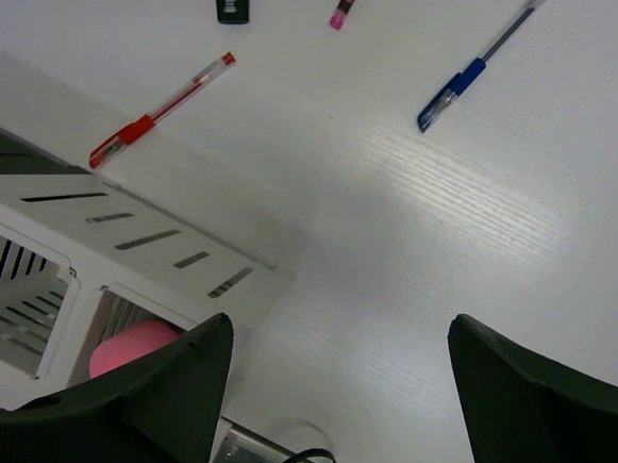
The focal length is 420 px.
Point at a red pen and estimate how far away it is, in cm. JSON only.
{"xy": [126, 137], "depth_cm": 33.7}
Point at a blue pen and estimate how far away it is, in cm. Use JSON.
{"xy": [457, 85], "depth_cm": 31.0}
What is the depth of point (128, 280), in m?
0.230
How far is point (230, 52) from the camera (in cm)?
32.0
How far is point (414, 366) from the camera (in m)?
0.365
